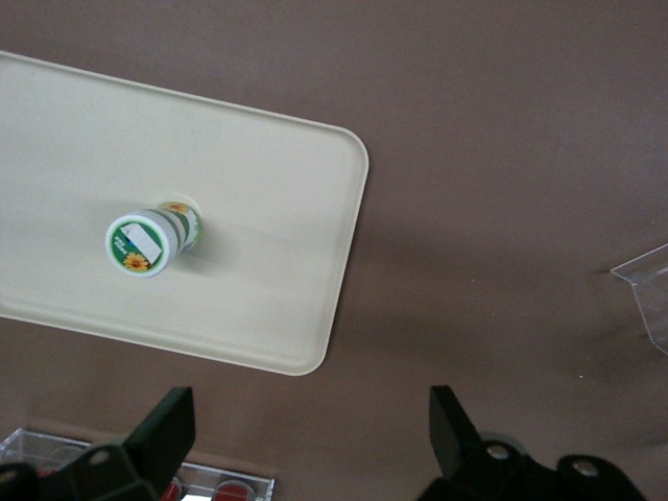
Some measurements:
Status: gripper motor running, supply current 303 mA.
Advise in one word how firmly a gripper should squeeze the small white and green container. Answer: Gently
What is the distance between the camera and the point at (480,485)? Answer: Roughly 3 in.
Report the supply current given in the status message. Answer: 303 mA
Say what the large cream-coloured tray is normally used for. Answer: Holding or carrying items
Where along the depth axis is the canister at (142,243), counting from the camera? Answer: Roughly 13 in.
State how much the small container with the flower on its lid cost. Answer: I can't tell its price from the photo.
